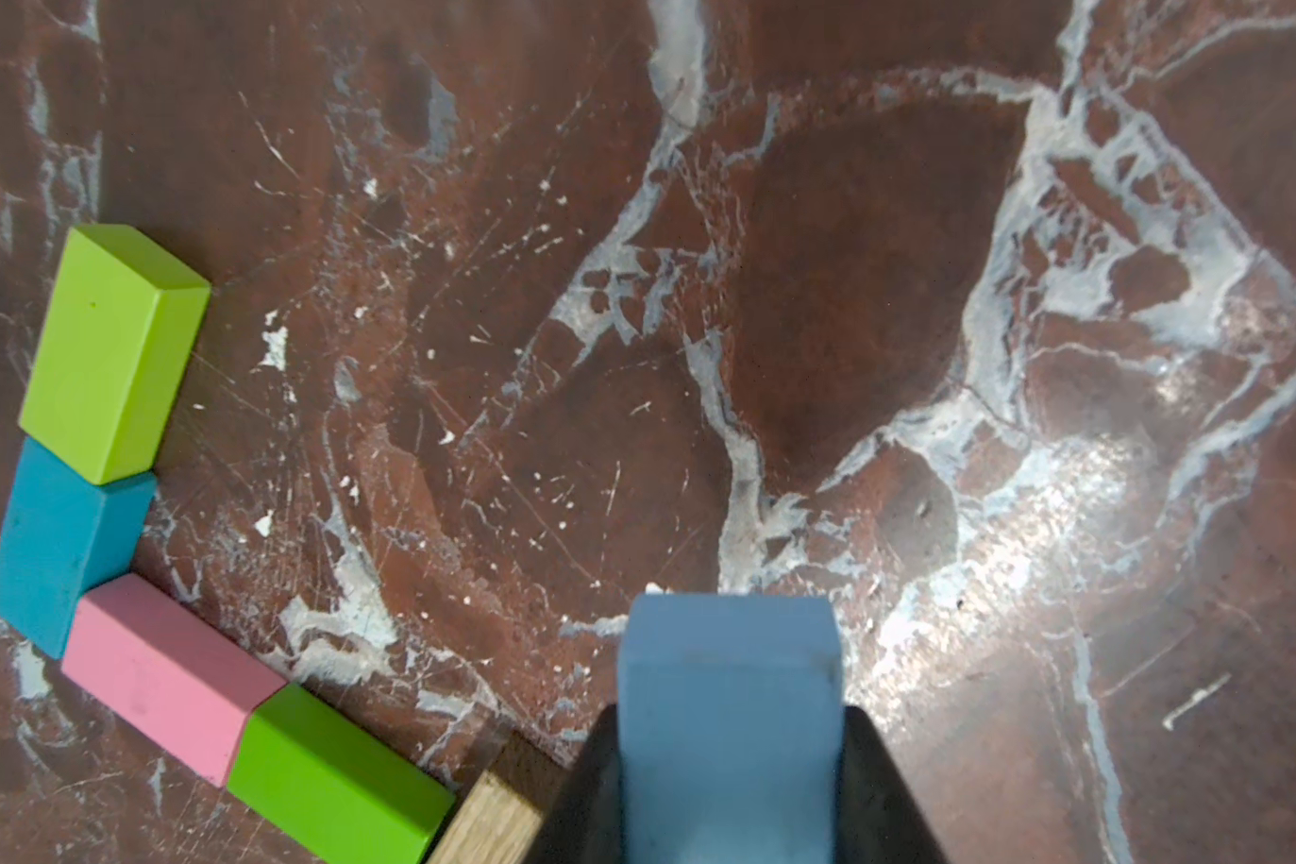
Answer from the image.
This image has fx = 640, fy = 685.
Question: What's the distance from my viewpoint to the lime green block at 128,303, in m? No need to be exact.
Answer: Approx. 0.16 m.

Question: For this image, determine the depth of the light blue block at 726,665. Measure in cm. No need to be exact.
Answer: Approx. 8 cm.

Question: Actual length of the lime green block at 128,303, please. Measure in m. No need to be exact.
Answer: Approx. 0.06 m.

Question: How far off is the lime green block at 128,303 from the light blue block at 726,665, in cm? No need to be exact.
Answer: Approx. 18 cm.

